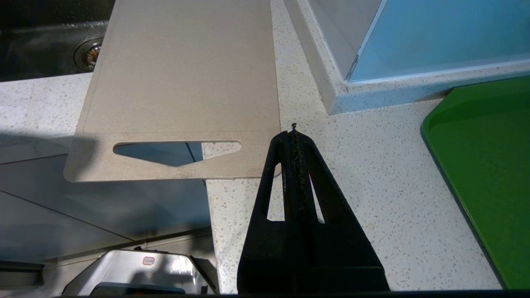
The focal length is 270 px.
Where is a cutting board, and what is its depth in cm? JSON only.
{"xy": [183, 87], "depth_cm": 35.9}
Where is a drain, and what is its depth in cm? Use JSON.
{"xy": [87, 51], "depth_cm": 65.8}
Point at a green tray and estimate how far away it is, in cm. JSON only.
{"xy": [475, 127], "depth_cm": 35.3}
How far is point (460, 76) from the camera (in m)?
0.339
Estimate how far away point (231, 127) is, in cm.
33.5
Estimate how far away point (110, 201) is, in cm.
57.8
